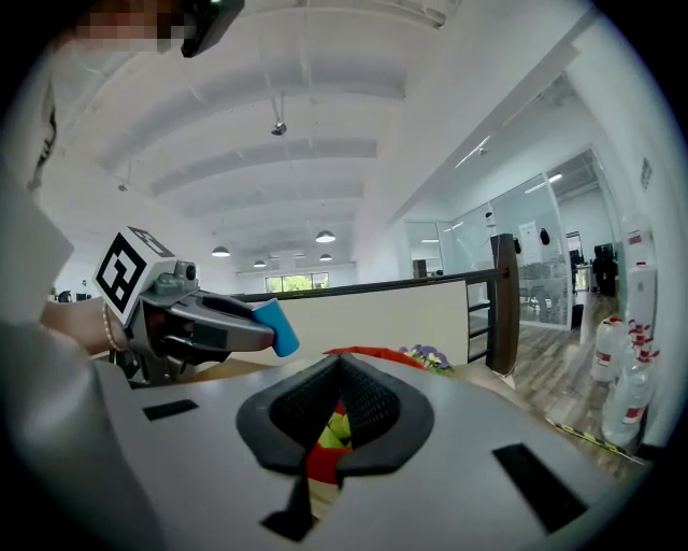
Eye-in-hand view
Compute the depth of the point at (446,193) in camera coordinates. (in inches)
The camera is 130.1 inches from the point at (446,193).

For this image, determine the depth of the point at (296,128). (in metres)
Around 2.239 metres.

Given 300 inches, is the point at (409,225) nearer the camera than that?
Yes

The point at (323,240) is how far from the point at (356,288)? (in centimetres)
approx 364.8 centimetres

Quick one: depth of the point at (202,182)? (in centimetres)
Approximately 277.5 centimetres.

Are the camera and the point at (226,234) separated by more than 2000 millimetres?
Yes

